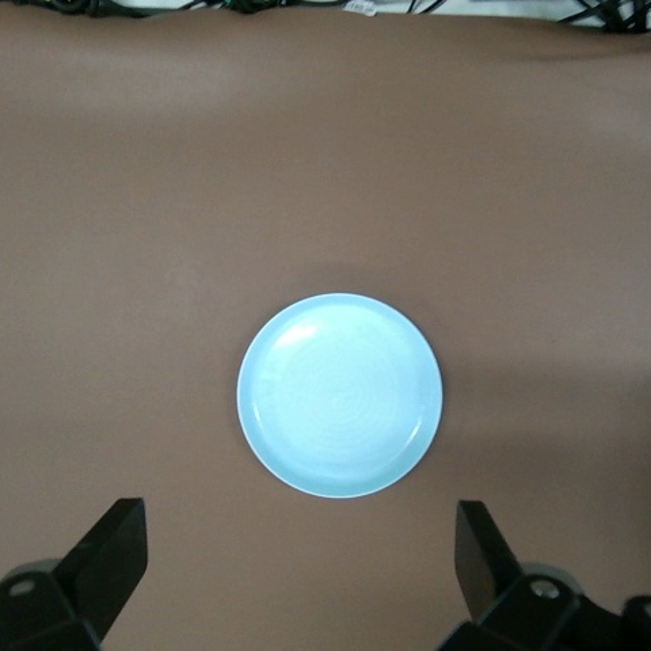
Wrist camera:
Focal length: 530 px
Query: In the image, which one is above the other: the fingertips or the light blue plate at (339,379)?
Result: The light blue plate at (339,379)
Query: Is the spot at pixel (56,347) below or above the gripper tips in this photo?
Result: Above
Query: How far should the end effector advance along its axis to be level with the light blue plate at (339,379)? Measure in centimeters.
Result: Around 32.7 cm
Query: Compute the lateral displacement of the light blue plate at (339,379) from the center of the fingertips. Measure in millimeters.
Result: Right: 15 mm
